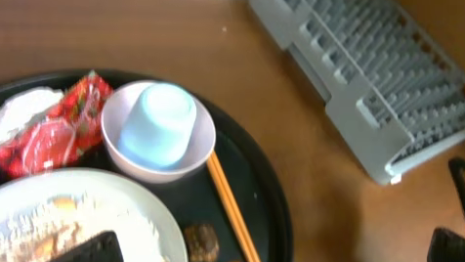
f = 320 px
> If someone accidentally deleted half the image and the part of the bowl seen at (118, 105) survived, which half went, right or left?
Right
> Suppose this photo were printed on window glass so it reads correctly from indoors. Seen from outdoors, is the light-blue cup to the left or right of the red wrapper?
Left
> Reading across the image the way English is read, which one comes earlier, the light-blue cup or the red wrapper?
The red wrapper
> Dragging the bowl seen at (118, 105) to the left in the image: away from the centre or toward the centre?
Away from the centre
